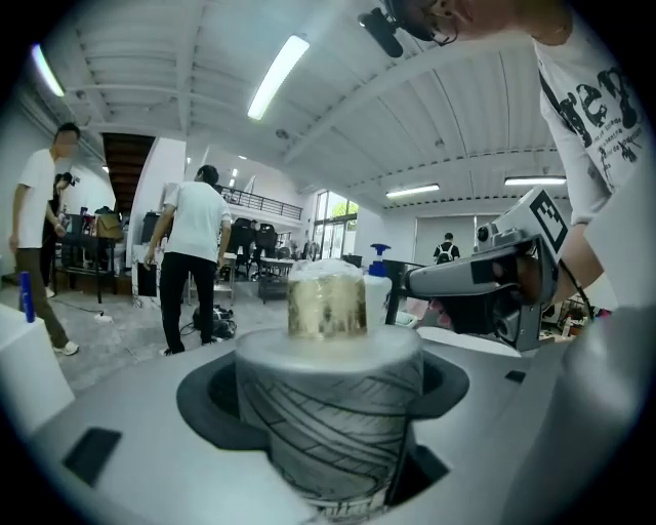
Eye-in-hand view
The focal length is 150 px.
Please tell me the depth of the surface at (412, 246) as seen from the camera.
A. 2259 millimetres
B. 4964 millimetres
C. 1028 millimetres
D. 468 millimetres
B
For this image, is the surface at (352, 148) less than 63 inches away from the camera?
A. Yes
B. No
B
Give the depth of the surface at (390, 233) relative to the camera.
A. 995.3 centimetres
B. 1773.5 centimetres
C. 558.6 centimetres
C
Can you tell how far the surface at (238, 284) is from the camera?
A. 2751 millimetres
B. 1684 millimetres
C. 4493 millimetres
A
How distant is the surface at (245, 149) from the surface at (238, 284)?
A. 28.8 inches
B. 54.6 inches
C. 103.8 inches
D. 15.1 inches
C
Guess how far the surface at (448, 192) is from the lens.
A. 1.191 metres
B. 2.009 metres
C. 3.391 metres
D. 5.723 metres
C
